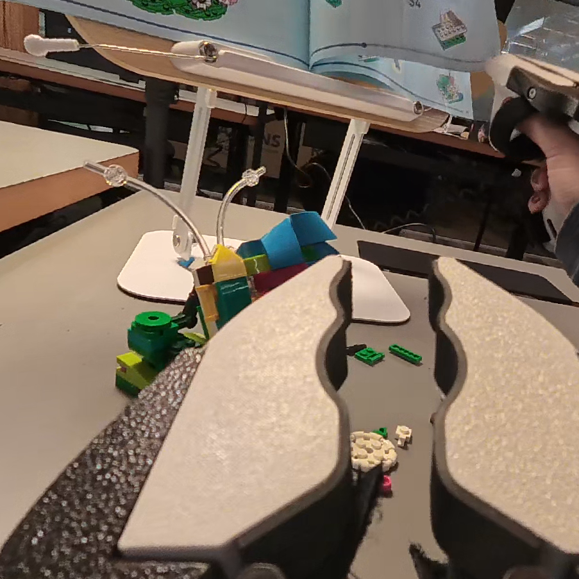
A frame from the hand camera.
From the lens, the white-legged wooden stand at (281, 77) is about 0.362 m away.
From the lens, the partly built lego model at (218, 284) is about 0.235 m away.
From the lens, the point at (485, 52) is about 0.384 m away.
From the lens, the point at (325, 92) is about 0.385 m away.
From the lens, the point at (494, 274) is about 0.602 m away.
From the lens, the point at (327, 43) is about 0.369 m away.
